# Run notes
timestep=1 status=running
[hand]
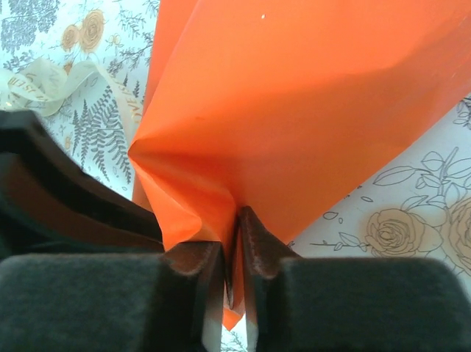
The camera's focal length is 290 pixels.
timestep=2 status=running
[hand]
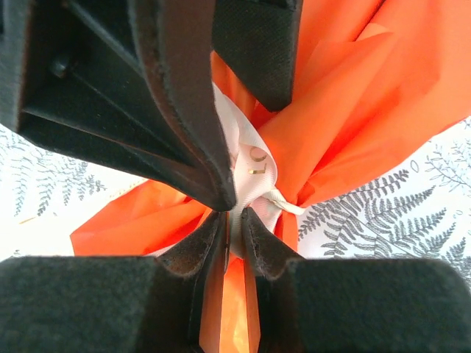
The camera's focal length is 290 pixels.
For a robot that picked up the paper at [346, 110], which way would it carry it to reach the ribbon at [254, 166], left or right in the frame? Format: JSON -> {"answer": "left"}
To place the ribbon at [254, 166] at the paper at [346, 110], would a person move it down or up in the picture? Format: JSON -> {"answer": "up"}
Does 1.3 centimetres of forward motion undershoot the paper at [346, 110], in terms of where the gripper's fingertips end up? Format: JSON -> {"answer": true}
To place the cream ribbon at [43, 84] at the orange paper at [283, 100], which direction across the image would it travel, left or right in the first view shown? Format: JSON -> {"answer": "right"}
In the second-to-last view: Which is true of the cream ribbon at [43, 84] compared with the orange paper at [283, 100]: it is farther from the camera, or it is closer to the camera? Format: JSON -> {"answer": "farther"}
